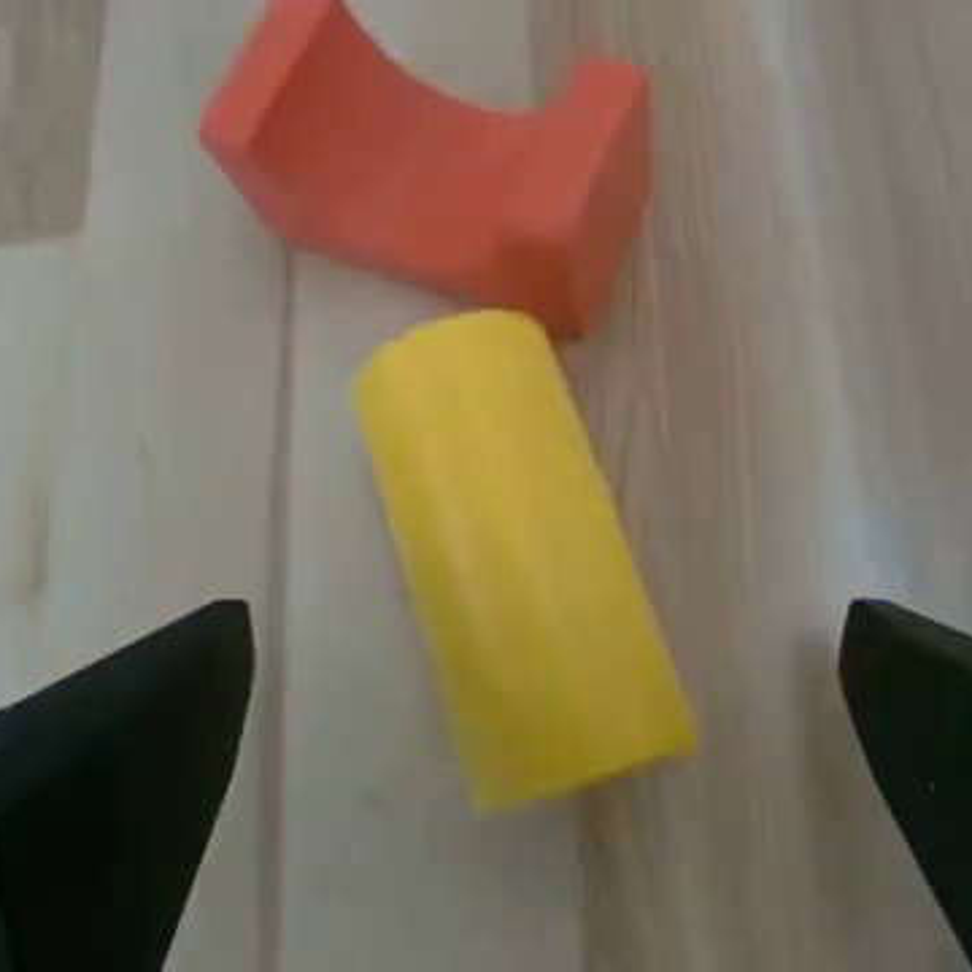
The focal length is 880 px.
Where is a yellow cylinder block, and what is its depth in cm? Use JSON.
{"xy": [522, 552], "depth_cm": 10.3}
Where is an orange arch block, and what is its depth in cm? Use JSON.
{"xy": [417, 166], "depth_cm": 13.2}
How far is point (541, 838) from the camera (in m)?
0.119
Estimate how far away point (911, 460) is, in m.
0.123
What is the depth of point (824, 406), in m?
0.128
